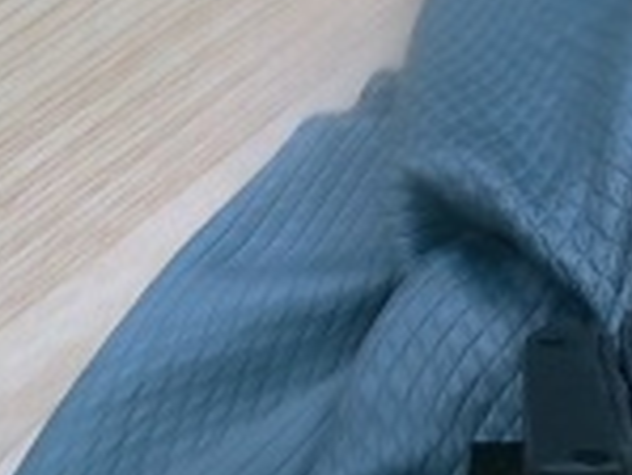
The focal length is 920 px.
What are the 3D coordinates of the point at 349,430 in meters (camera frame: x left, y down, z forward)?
(-0.004, 0.021, 0.099)

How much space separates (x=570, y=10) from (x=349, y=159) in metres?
0.041

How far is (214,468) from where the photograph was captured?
0.359 feet

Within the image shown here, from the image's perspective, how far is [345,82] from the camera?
162 millimetres

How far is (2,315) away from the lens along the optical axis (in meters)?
0.153

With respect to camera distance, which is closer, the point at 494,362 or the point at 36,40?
the point at 494,362

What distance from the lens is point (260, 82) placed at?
0.544 feet

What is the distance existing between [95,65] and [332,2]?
0.042m

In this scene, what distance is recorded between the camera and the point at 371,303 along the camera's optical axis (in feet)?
0.405

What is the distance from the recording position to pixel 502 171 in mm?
103

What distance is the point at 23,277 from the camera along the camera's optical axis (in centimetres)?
15.5

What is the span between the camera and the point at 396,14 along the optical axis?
0.168 meters

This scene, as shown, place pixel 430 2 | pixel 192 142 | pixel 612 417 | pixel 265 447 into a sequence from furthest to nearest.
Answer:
pixel 192 142 > pixel 430 2 > pixel 265 447 > pixel 612 417

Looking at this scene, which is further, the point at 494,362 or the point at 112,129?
the point at 112,129

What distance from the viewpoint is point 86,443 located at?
116 millimetres

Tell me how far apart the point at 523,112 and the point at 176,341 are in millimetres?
53

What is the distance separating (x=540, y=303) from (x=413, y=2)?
0.083 metres

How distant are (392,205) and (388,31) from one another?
2.25 inches

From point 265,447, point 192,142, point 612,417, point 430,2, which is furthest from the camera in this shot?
point 192,142

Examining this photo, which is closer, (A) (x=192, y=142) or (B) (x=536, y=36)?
(B) (x=536, y=36)

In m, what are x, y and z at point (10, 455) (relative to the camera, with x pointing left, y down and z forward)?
(0.043, 0.032, 0.141)

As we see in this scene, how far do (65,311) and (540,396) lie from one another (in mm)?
89

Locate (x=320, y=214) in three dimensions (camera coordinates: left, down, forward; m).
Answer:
(-0.001, -0.003, 0.138)
